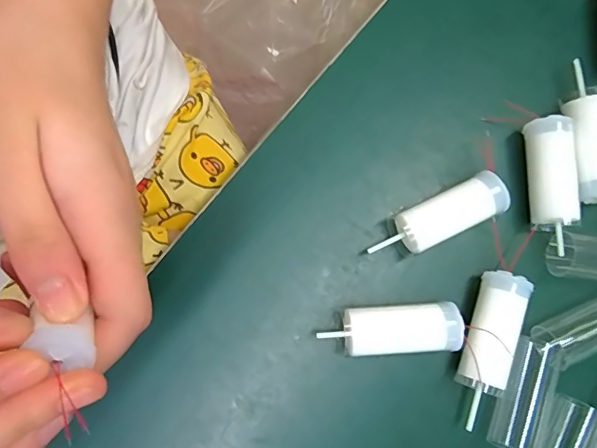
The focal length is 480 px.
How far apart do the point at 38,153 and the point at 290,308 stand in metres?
0.120

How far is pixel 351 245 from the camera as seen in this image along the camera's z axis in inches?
8.76

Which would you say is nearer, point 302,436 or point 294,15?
point 302,436

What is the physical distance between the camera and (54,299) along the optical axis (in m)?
0.143

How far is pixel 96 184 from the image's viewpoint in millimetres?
150

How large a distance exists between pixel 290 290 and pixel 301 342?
2.4 cm

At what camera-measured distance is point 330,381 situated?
214mm

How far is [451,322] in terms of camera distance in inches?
8.08

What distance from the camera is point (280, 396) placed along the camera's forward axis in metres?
0.210

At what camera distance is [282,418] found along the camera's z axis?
0.687 feet

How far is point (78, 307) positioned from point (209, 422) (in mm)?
90

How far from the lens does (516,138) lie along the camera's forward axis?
0.778ft

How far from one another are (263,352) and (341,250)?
5.8 centimetres

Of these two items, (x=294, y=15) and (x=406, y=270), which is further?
(x=294, y=15)

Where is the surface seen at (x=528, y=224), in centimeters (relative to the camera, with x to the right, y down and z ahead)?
(11.1, 0.1, 23.3)

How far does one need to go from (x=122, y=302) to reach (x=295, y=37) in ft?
2.155

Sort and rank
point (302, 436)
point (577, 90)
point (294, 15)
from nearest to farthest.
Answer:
point (302, 436) → point (577, 90) → point (294, 15)

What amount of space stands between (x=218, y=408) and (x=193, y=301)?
0.156ft

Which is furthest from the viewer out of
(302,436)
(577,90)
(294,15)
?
(294,15)

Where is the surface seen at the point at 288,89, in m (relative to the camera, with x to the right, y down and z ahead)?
(-0.017, -0.214, 0.758)

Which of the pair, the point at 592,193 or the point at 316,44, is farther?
the point at 316,44

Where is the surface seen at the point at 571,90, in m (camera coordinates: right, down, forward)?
(0.133, -0.065, 0.236)

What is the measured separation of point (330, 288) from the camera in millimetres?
219
